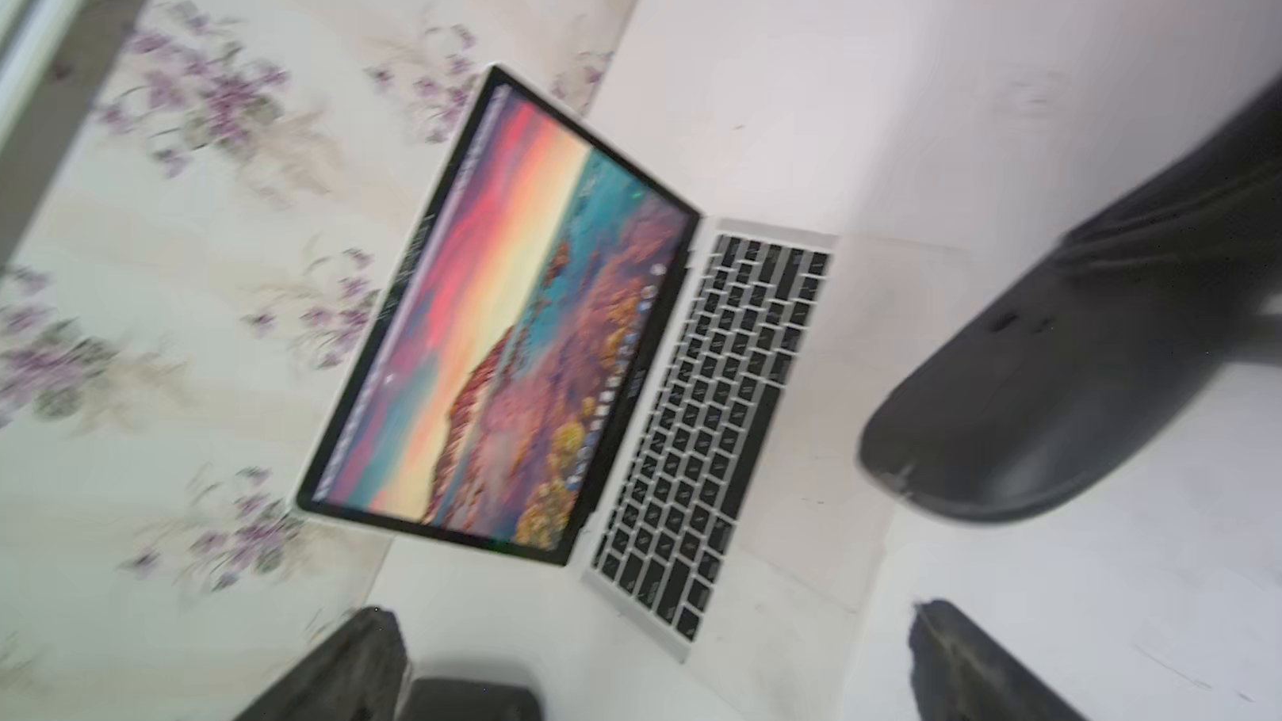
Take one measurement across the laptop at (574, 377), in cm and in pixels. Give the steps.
Real size ≈ 33.9 cm
Edge pixels: (388, 291), (887, 523)
Size in the image = √((887 − 388)² + (523 − 291)²) = 550 px
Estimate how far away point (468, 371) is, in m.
0.37
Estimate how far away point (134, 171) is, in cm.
37.3
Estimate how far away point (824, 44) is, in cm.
46.7
